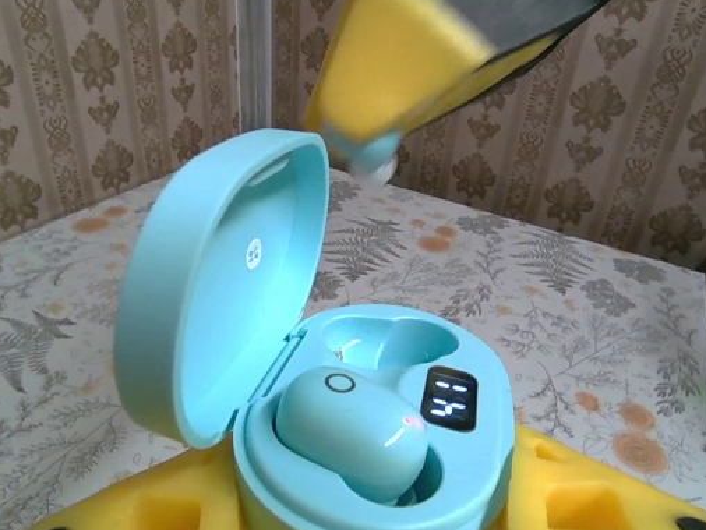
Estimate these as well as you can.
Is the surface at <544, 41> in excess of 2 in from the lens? yes
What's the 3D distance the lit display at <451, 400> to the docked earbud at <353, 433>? The distance of the lit display at <451, 400> from the docked earbud at <353, 433> is about 22 mm.
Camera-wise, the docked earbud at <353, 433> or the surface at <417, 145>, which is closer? Depth-wise, of the docked earbud at <353, 433> and the surface at <417, 145>, the nearer is the docked earbud at <353, 433>.
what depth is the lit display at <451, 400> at The distance between the lens and the lit display at <451, 400> is 87 mm.
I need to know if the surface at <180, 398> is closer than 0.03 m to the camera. no
